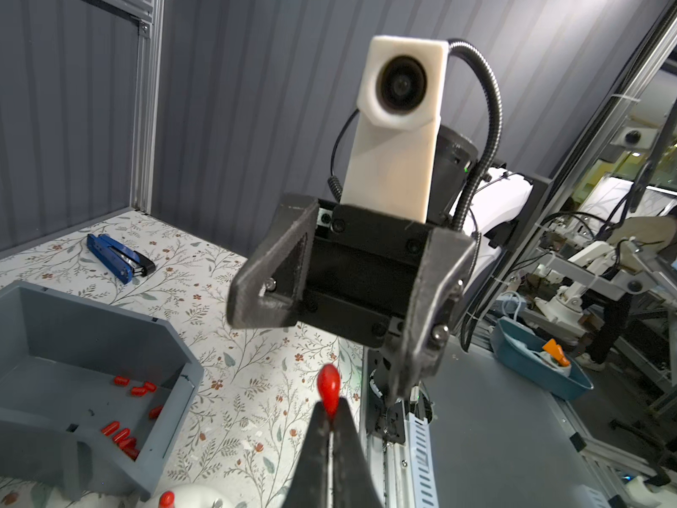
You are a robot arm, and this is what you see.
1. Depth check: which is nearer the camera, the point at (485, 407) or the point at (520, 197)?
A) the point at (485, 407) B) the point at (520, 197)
B)
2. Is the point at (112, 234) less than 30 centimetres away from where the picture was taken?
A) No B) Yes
A)
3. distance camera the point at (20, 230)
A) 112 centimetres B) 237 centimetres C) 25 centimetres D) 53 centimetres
D)
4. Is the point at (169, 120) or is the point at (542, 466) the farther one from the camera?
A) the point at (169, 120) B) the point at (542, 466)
A)
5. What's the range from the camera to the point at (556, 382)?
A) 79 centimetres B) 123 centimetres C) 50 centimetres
A)
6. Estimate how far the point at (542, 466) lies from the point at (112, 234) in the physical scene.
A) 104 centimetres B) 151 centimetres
A)
